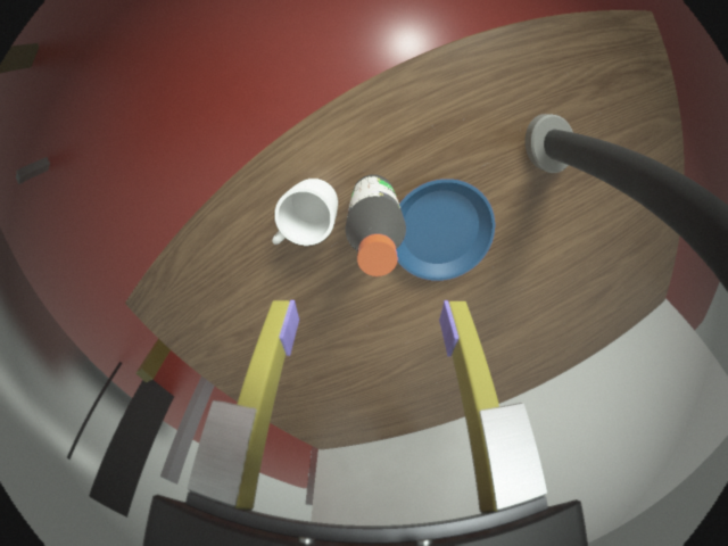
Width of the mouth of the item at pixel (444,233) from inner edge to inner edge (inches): 6
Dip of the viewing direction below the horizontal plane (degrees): 57
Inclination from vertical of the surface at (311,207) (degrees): 90
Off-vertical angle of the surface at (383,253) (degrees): 90
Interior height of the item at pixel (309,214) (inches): 2
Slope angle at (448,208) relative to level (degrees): 0
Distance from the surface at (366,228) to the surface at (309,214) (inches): 7
